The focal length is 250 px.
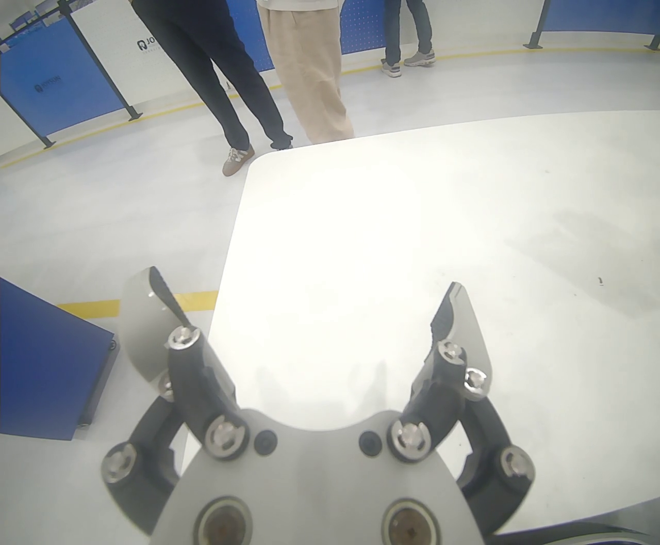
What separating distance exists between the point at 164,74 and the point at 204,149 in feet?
4.635

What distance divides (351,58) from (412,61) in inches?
23.98

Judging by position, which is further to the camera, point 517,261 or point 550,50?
point 550,50

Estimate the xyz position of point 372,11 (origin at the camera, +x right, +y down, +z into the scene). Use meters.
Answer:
(0.470, -2.354, 2.068)

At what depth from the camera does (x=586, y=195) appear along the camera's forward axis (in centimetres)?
33.9

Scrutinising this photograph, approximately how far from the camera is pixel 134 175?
2.058 metres

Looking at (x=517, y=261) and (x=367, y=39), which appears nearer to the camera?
(x=517, y=261)

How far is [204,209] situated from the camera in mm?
1625

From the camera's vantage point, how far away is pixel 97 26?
2199mm

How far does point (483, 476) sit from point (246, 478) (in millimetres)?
64

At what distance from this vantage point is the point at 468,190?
38.1 cm

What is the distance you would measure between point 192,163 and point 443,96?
2.083 metres

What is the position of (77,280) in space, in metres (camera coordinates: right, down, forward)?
(-1.518, 0.050, 1.460)

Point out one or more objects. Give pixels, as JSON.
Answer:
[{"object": "low blue panel", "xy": [46, 361]}]

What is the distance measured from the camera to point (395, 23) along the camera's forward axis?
1.918m

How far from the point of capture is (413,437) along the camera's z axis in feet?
0.198

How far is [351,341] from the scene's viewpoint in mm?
277

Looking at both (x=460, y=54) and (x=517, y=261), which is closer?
(x=517, y=261)
